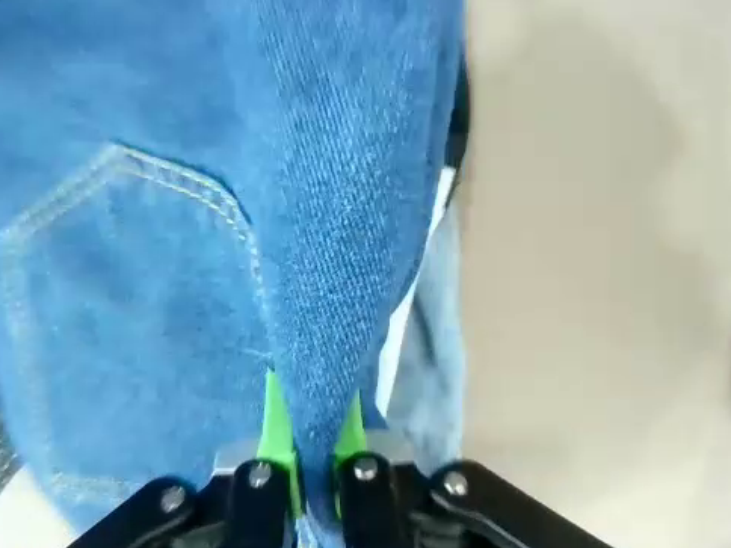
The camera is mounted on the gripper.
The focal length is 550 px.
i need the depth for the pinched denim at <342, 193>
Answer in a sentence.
The distance between the camera and the pinched denim at <342, 193> comes out to 0.114 meters.
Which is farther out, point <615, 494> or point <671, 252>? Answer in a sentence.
Given point <615, 494> and point <671, 252>, the farther one from the lens is point <615, 494>.
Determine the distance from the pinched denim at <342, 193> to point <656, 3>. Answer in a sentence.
A string stretched from the pinched denim at <342, 193> to point <656, 3> would measure 0.139 meters.
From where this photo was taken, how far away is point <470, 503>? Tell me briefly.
Point <470, 503> has a depth from the camera of 0.095 meters.
